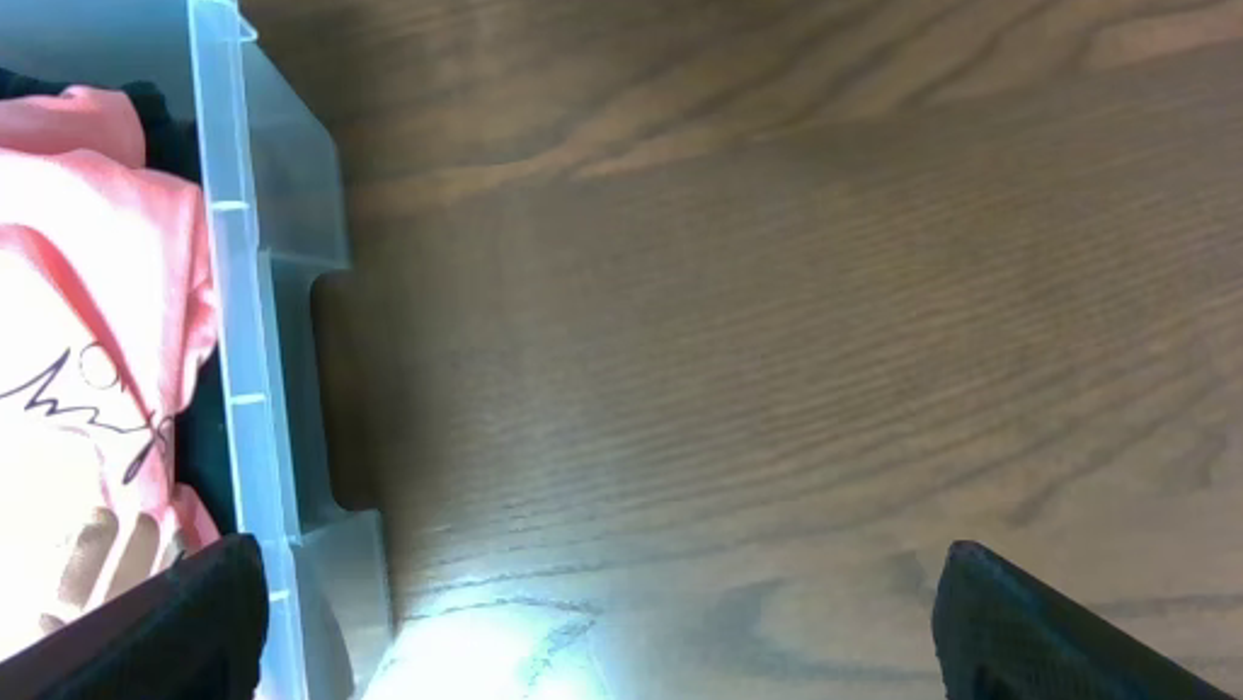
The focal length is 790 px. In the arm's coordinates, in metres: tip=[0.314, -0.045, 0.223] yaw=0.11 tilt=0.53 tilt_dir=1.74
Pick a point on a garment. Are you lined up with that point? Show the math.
Garment: pixel (27, 330)
Going straight down, the gripper lands at: (618, 452)
Error right in the picture ≈ -0.138 m
Error up in the picture ≈ 0.037 m
Picture right, in the arm's axes = (cos(yaw), sin(yaw)) = (cos(0.11), sin(0.11)) = (0.994, 0.110)
Picture up, in the arm's axes = (-sin(yaw), cos(yaw)) = (-0.110, 0.994)
Move = error right * picture right + error up * picture up = -0.138 * (0.994, 0.110) + 0.037 * (-0.110, 0.994) = (-0.141, 0.022) m
Goal = tip + move = (0.314, -0.045) + (-0.141, 0.022) = (0.173, -0.023) m
Length of the move = sqrt((-0.141)^2 + 0.022^2) = 0.143 m
Lined up (within 0.02 m)? 0.143 >= 0.02, so no
